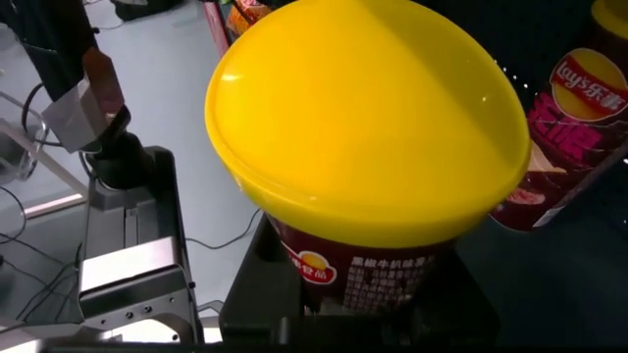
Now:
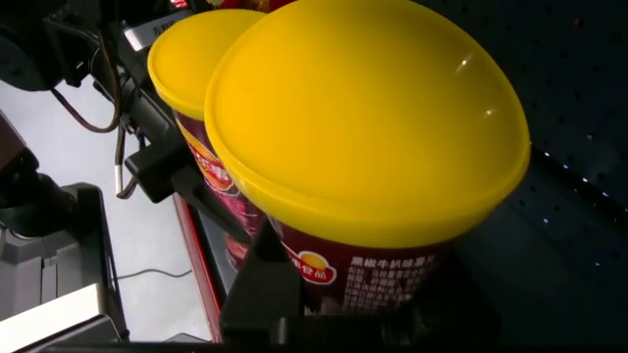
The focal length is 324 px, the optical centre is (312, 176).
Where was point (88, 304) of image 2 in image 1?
[164, 254]
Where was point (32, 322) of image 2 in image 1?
[118, 262]
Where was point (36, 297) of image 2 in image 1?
[120, 242]
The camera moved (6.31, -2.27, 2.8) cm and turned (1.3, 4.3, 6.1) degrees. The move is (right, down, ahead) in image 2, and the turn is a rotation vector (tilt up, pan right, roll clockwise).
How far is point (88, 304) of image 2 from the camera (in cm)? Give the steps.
Same point in image 1: (164, 254)
Lens distortion: small
With the camera's turn undone = (164, 254) rotated by (-1.3, -4.3, -6.1) degrees = (143, 282)
Shift in x = 143 − 88 = 55 px
Pixels from centre = 143 − 312 = -169 px
Depth = (focal length × move right − pixels from centre × move ahead) / shift = (324 × 6.31 − (-169) × 2.8) / 55 = (2044.44 − (-473.2)) / 55 = 2517.64 / 55 = 45.8 cm
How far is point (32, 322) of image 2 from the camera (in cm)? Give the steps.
Same point in image 1: (118, 262)
Lens distortion: small
With the camera's turn undone = (118, 262) rotated by (-1.3, -4.3, -6.1) degrees = (93, 297)
Shift in x = 93 − 32 = 61 px
Pixels from centre = 93 − 312 = -219 px
Depth = (focal length × move right − pixels from centre × move ahead) / shift = (324 × 6.31 − (-219) × 2.8) / 61 = (2044.44 − (-613.2)) / 61 = 2657.64 / 61 = 43.6 cm
